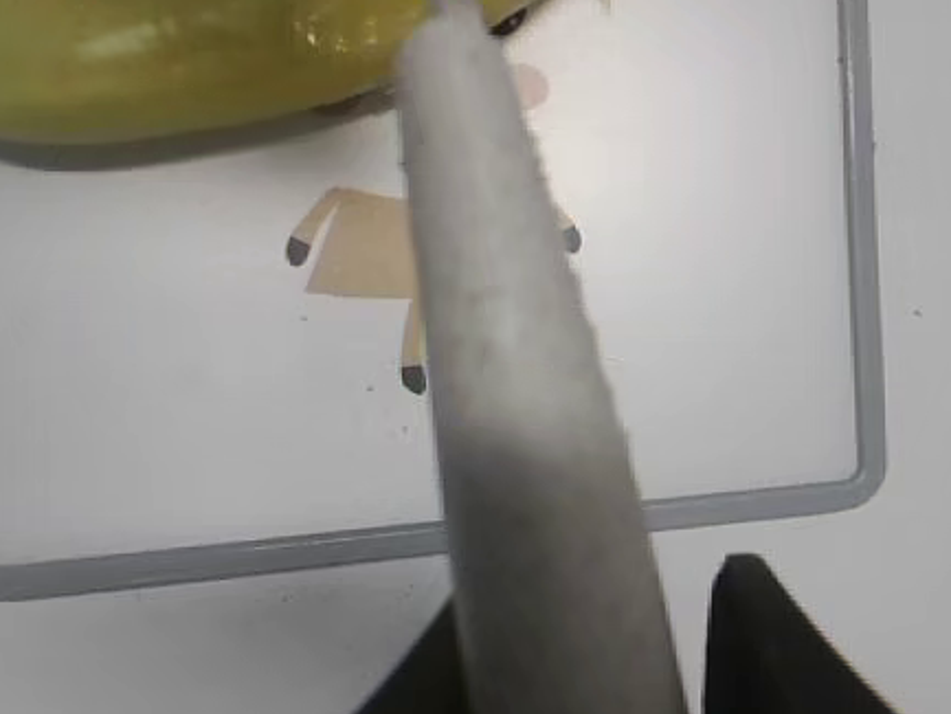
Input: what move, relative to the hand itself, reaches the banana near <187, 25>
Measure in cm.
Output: left: 8.1, then up: 5.6, then forward: 12.7
